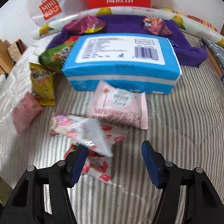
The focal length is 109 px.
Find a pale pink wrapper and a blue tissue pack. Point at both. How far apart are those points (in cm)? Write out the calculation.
Pale pink wrapper: at (118, 107), depth ~ 13.9 cm
Blue tissue pack: at (121, 61), depth ~ 11.7 cm
Gap in the image plane ~ 5.3 cm
Depth gap = 13.9 - 11.7 = 2.2 cm
Distance = sqrt(gap in the image plane**2 + depth gap**2) = sqrt(5.3**2 + 2.2**2) = 5.7 cm
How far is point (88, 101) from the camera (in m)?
0.17
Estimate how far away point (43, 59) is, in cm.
14.0
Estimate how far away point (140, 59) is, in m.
0.12
